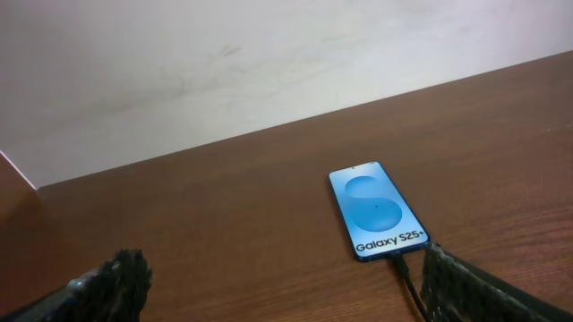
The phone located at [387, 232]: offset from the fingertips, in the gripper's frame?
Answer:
right 105 millimeters, down 127 millimeters and forward 169 millimeters
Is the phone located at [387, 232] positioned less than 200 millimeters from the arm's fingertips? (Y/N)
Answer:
N
